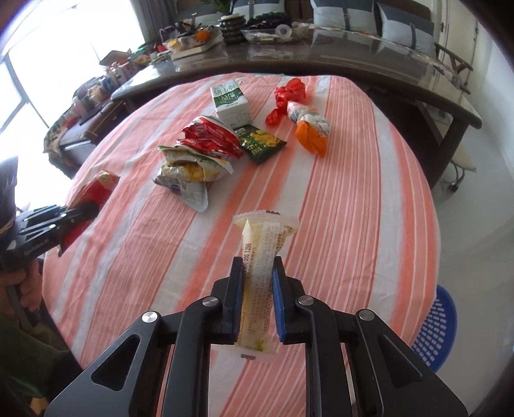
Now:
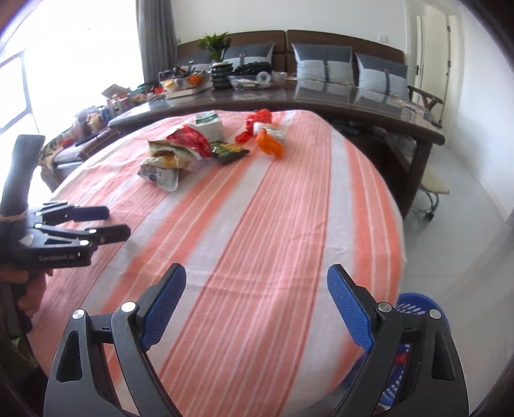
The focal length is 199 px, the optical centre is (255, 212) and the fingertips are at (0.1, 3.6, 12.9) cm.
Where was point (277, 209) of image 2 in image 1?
[326, 238]
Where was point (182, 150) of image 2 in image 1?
[208, 161]
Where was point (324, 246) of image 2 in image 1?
[371, 291]
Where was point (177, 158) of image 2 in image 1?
[203, 170]
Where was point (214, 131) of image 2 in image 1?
[240, 115]
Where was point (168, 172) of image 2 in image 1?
[194, 185]
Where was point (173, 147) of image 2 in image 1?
[195, 155]
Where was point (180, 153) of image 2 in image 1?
[206, 165]
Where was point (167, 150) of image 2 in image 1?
[188, 160]
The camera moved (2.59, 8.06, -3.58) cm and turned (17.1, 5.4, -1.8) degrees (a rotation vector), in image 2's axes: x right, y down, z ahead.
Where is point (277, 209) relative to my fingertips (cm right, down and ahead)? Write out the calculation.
Match in image 1: (326, 238)
Lens distortion: small
Corrected for the turn = (326, 238) rotated by (-17.1, -5.4, 1.8) degrees = (309, 303)
Parallax in y = 303 − 209 = 94 px
Pixels from centre = 303 − 212 = 91 px
Depth = (focal length × move down − pixels from centre × move ahead) / parallax = (199 × 8.06 − 91 × (-3.58)) / 94 = (1603.94 − (-325.78)) / 94 = 1929.72 / 94 = 20.5 cm
Right of the camera = (x − centre x) × depth / focal length = (277 − 255) × 20.5 / 199 = 2.3 cm
Down from the camera = (y − centre y) × depth / focal length = (209 − 212) × 20.5 / 199 = -0.3 cm
From the fingertips = (right, down, depth) − fingertips = (2.3, -0.3, 20.5) − (0.1, 3.6, 12.9) = (2.2, -3.9, 7.6) cm
Between the fingers? no
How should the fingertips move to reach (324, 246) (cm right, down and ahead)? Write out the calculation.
Match in image 1: (371, 291)
Lens distortion: too large to triangulate
Estimated depth ≈ 15.7 cm
Right of the camera ≈ 5.8 cm
Down from the camera ≈ 2.8 cm
From the fingertips = (right, down, depth) − fingertips = (5.8, 2.8, 15.7) − (0.1, 3.6, 12.9) = (5.7, -0.8, 2.8) cm
Between the fingers? no
